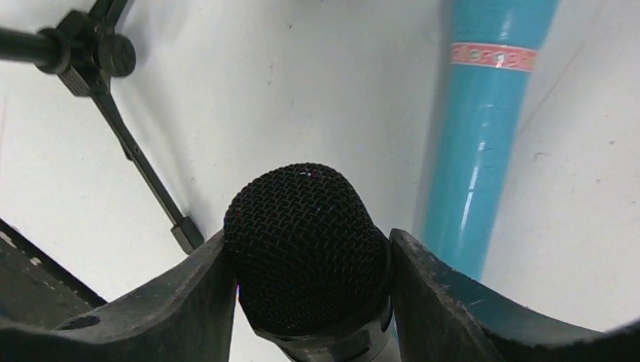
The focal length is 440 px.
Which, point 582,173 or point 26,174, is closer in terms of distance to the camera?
point 582,173

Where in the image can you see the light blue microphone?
[493, 94]

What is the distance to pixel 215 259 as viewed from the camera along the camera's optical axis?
11.2 centimetres

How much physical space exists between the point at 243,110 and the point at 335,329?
15.8 cm

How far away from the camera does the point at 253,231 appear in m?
0.124

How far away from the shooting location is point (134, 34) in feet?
0.827

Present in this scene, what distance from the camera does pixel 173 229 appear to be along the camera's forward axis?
25.0cm

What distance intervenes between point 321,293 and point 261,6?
0.570 ft

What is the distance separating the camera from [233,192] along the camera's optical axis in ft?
0.845

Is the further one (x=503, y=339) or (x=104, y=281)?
(x=104, y=281)

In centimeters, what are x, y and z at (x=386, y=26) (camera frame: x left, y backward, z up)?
(-3.4, -22.9, 8.0)

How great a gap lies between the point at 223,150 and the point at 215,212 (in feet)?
0.122

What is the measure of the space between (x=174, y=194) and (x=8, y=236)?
12.6cm

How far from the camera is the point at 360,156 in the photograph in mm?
242

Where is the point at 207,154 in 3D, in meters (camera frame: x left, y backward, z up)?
(0.065, -0.256, 0.015)

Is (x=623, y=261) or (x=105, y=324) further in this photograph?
(x=623, y=261)

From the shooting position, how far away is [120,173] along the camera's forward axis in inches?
10.55

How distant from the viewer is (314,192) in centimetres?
12.8
